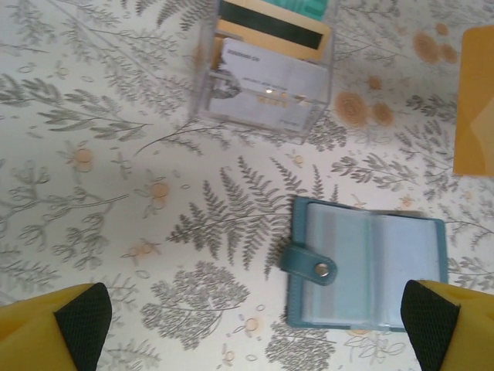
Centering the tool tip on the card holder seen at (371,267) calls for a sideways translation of 10.3 centimeters to the right.
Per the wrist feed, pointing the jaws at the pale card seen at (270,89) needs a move up.
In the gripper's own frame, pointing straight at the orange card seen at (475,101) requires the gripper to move up.
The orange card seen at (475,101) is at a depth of 16.9 centimeters.
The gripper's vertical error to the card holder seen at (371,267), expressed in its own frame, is 10.4 centimeters down.
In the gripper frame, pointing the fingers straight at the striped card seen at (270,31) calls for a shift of 1.4 centimeters to the right and 7.9 centimeters up.
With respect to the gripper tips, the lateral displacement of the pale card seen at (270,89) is 1.4 centimeters to the right.
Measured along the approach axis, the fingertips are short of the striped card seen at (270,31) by 19.7 centimeters.
